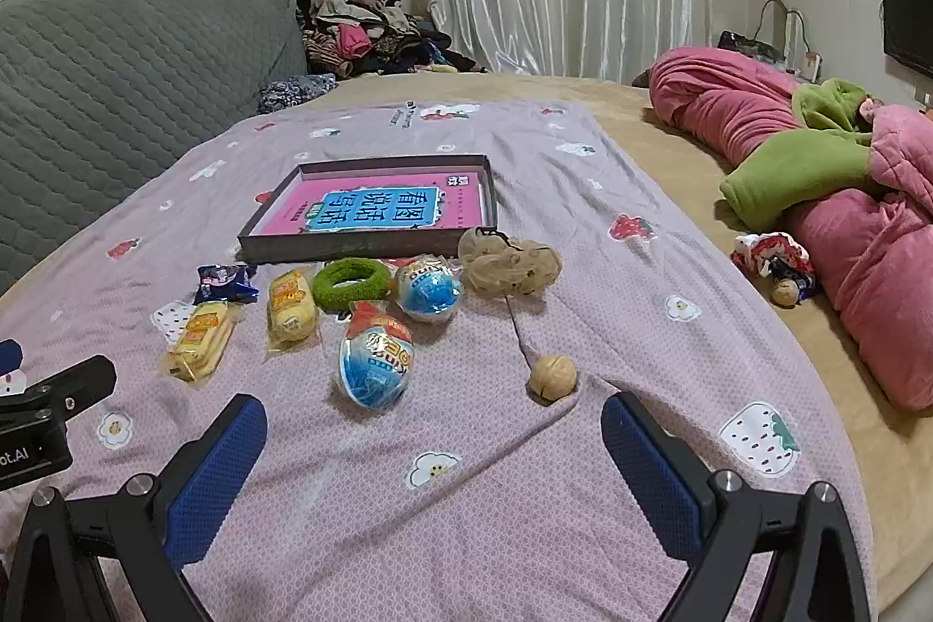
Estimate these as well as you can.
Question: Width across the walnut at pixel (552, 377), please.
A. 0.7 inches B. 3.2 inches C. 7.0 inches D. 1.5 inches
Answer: D. 1.5 inches

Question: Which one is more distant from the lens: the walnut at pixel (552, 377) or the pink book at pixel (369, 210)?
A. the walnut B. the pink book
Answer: B. the pink book

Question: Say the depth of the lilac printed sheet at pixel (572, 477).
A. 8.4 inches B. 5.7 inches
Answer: A. 8.4 inches

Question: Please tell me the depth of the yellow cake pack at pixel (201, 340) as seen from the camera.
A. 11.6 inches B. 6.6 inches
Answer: A. 11.6 inches

